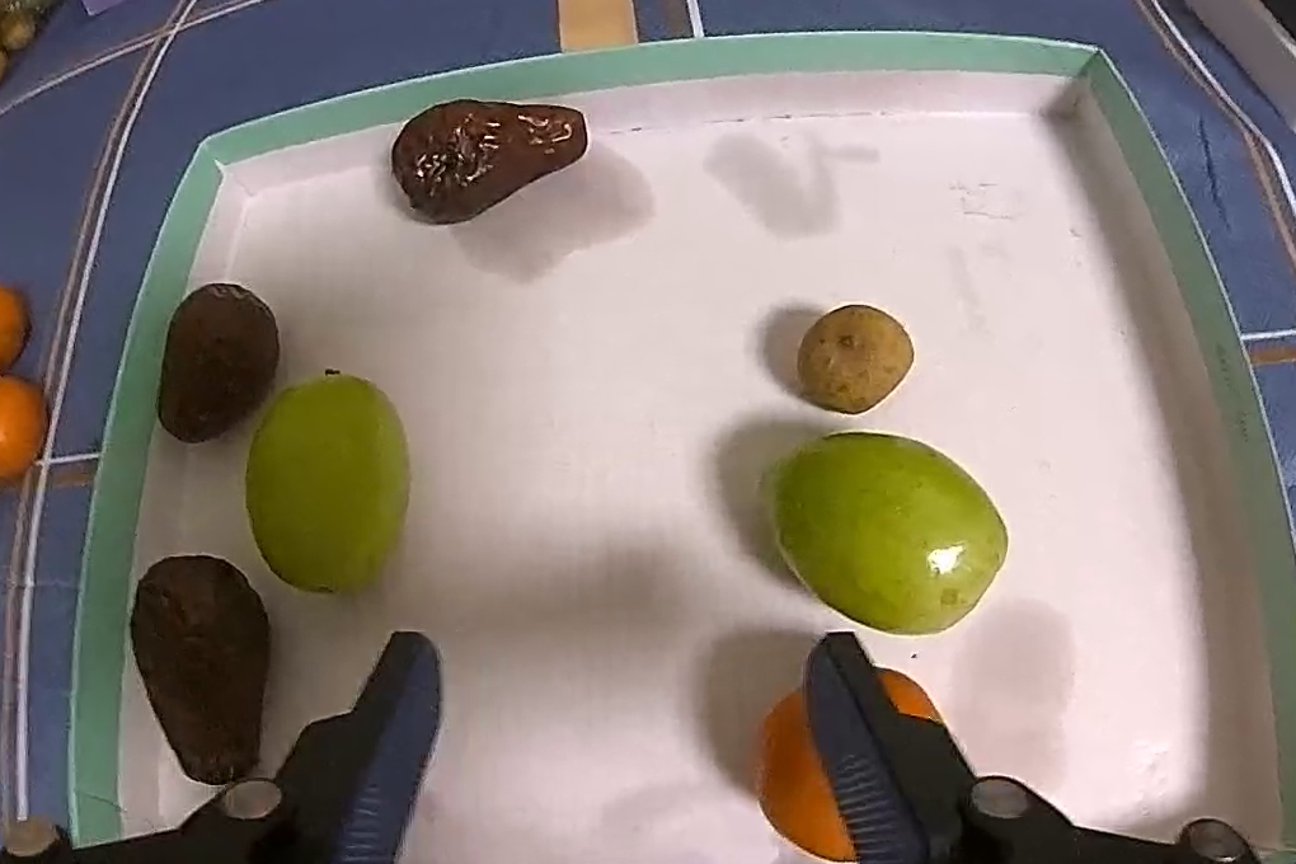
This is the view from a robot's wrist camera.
Question: If the small brown fruit at (858, 352) is going to bump into the orange at (3, 421) by moving sideways, it has to move which way in the picture, right or left?
Answer: left

Question: A puck slides from the orange at (3, 421) horizontally toward the right border of the image. Will it go over the image's central vertical line?
Answer: yes

Question: If the small brown fruit at (858, 352) were pushed directly away from the centre of the photo, which way would it move in the image, left or right?
Answer: right

